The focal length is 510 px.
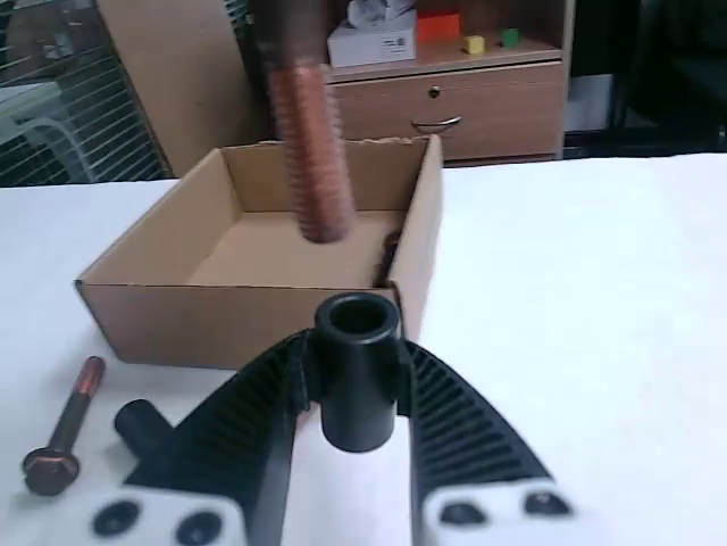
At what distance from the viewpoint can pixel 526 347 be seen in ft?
0.79

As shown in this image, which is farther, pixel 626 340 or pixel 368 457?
pixel 626 340

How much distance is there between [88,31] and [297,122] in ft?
4.07

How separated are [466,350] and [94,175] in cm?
115.4

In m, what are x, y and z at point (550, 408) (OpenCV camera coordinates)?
(0.072, 0.056, 0.211)

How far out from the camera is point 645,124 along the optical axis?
6.662ft

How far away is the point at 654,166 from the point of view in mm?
368

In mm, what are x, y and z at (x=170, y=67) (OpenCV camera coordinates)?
(-480, -485, 1213)

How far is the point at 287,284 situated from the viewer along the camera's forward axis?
0.991ft

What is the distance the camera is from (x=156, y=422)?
20.7 cm

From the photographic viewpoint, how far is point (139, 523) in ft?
0.23

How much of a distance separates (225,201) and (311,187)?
294 mm

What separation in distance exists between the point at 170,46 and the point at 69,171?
1.232ft

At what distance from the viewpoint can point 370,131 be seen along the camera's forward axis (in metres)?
1.19

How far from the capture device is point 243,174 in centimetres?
36.5

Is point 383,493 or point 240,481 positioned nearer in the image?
point 240,481

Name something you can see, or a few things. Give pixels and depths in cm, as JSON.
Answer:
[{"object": "short black sleeve", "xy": [139, 427], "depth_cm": 20.5}]

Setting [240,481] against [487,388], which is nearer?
[240,481]
